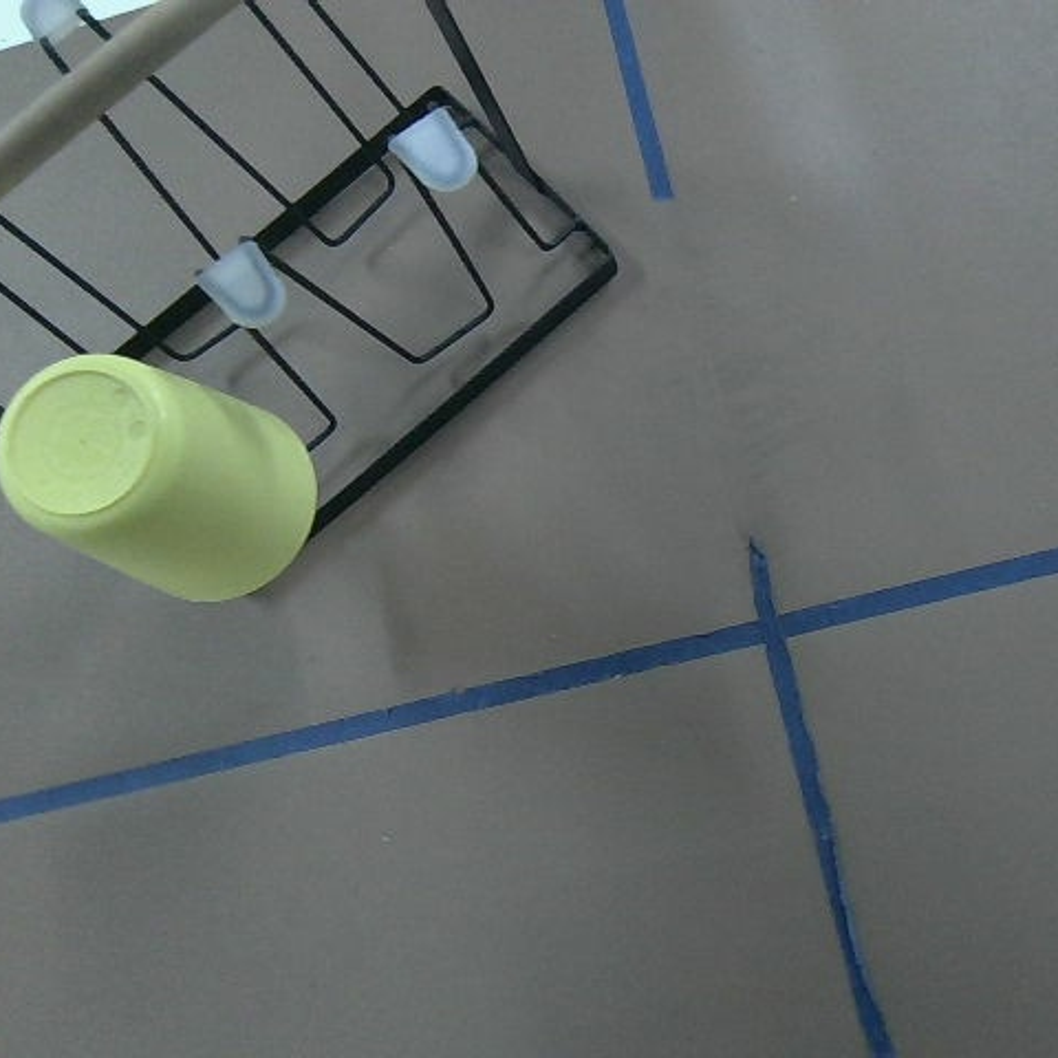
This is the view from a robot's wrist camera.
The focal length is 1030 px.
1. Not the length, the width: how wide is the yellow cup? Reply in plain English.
I'd say 2.5 in.
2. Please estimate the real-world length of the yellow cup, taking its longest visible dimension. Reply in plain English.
Best guess, 4.0 in.
